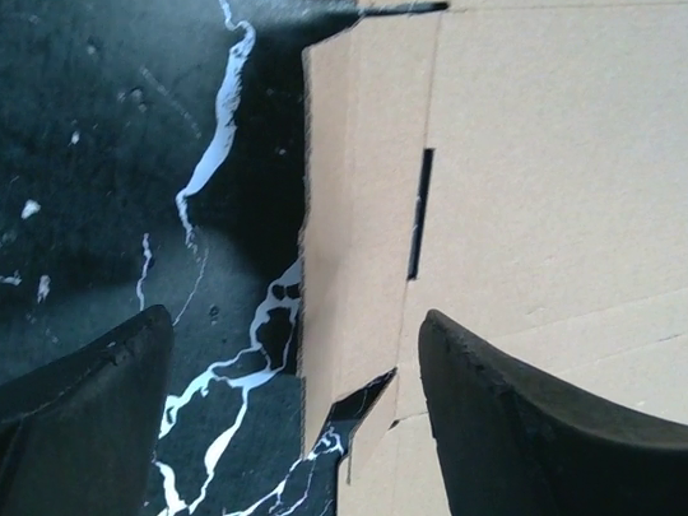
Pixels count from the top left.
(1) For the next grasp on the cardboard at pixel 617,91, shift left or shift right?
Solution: right
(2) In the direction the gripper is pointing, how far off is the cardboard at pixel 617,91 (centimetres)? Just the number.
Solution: 8.6
